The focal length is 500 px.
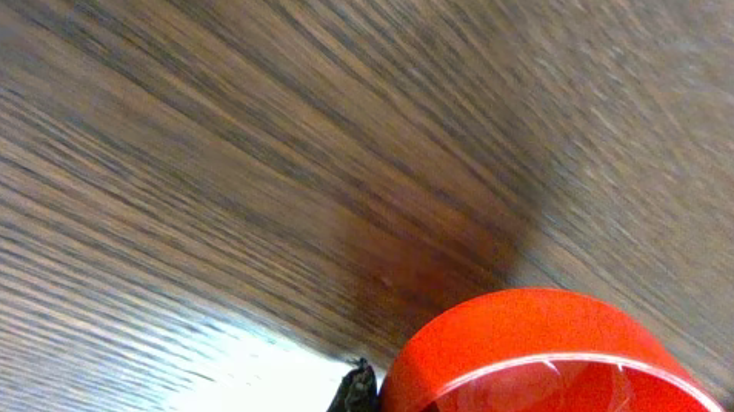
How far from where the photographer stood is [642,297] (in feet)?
0.424

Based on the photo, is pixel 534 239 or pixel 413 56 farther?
pixel 534 239

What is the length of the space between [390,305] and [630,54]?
7.0 cm

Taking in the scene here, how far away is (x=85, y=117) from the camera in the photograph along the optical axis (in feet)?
0.234

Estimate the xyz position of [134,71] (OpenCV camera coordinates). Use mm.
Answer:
(-32, -19, 71)

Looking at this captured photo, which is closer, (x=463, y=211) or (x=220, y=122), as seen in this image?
(x=220, y=122)

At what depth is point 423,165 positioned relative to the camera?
0.301ft

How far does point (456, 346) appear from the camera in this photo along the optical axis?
0.250ft

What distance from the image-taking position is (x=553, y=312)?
0.260 ft

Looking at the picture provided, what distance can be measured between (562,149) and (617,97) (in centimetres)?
1.6

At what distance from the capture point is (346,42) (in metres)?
0.079

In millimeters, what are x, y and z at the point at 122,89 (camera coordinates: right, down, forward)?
(-34, -16, 72)

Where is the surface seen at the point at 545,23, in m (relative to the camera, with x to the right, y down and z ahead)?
(0.032, -0.033, 0.089)

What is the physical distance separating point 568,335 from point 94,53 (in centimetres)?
7.9

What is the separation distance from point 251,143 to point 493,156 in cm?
4.6

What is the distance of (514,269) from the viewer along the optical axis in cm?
10.9

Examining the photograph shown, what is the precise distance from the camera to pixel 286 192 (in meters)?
0.085

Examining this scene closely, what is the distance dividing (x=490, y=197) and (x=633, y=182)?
0.039 m

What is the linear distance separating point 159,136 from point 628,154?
0.310ft

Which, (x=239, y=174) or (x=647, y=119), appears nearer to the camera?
(x=239, y=174)

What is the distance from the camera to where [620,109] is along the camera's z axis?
4.04 inches
